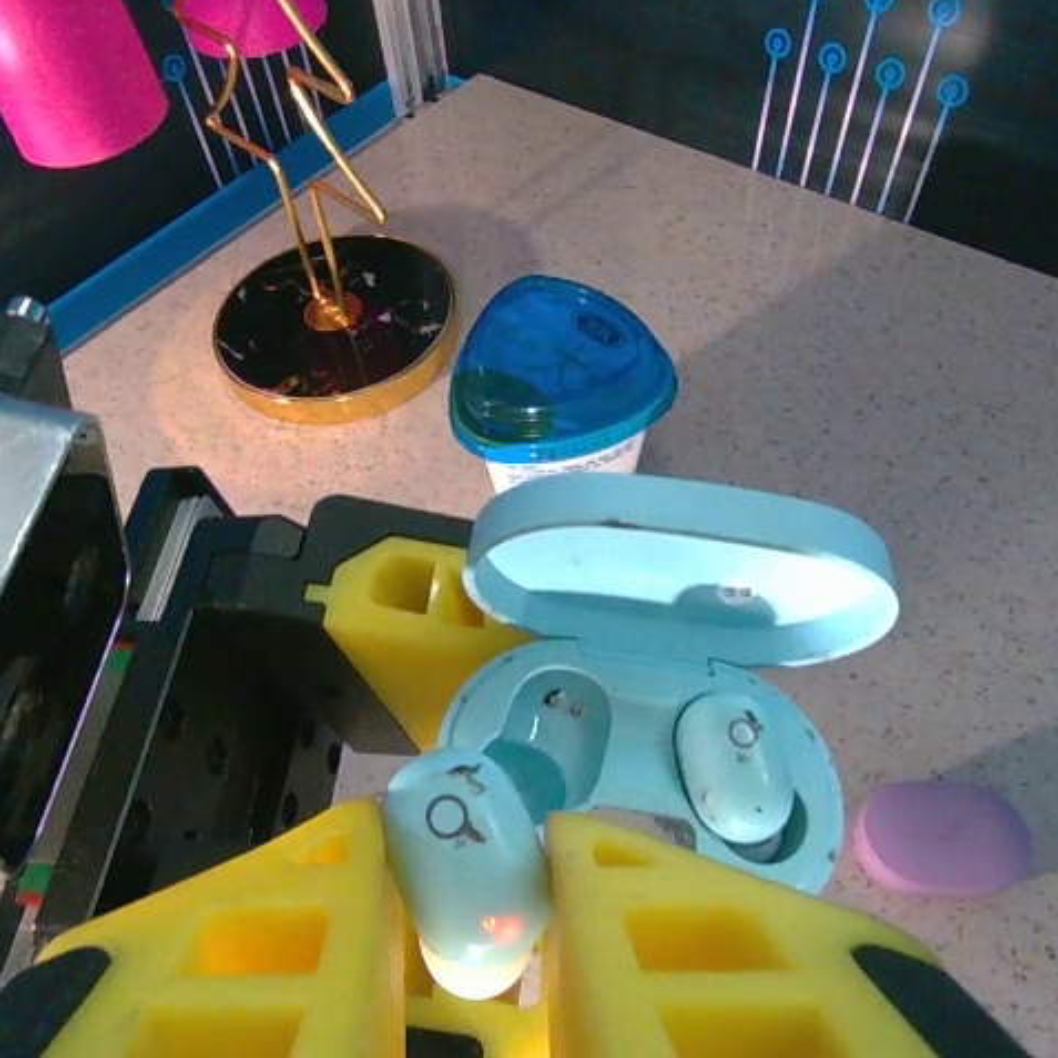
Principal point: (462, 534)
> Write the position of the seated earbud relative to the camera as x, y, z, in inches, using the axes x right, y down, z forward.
[1.4, 1.2, 4.7]
